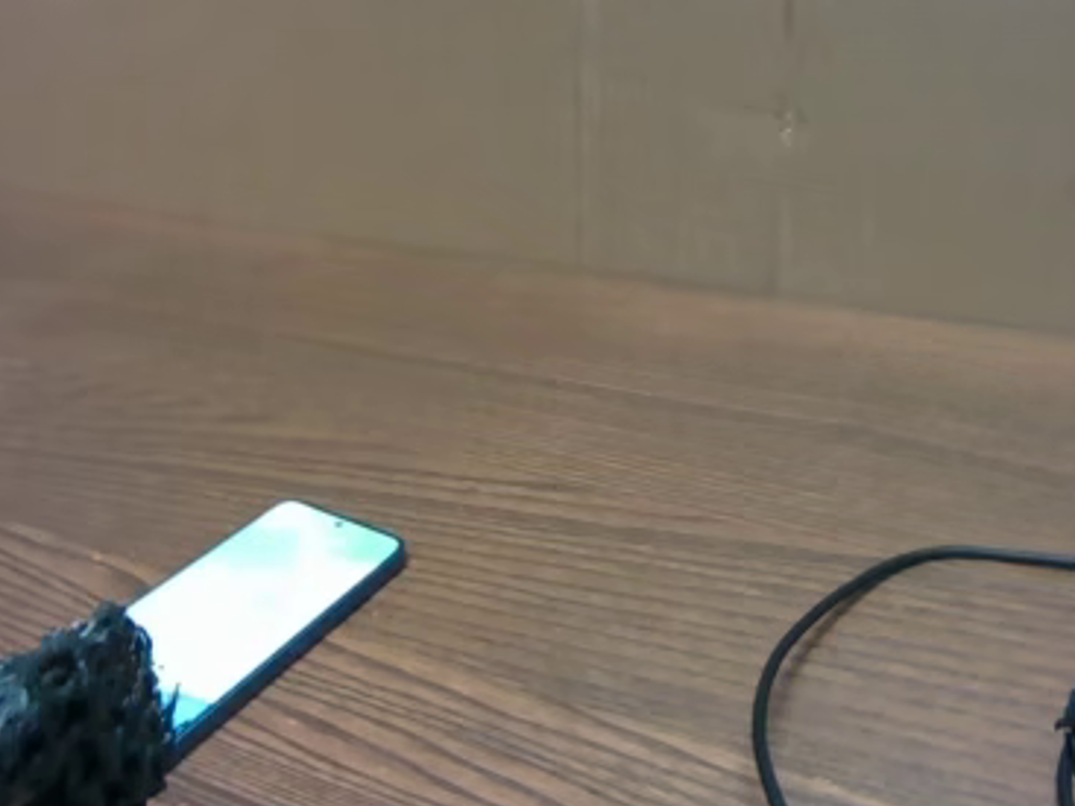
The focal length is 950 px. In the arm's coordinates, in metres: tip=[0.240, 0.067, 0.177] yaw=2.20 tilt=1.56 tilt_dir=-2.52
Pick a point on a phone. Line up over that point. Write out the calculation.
Phone: at (250, 605)
Spot straight below the gripper: below the picture
Offset right in the picture: about -0.155 m
Offset up in the picture: about 0.215 m
Picture right, in the arm's axes = (cos(yaw), sin(yaw)) = (cos(2.20), sin(2.20)) = (-0.589, 0.808)
Picture up, in the arm's axes = (-sin(yaw), cos(yaw)) = (-0.808, -0.589)
Move = offset right * picture right + offset up * picture up = -0.155 * (-0.589, 0.808) + 0.215 * (-0.808, -0.589) = (-0.082, -0.252) m
Target = tip + move = (0.240, 0.067) + (-0.082, -0.252) = (0.158, -0.185) m
Distance to move = sqrt((-0.082)^2 + (-0.252)^2) = 0.265 m
Lined up to begin with (within 0.02 m)? 0.265 >= 0.02, so no
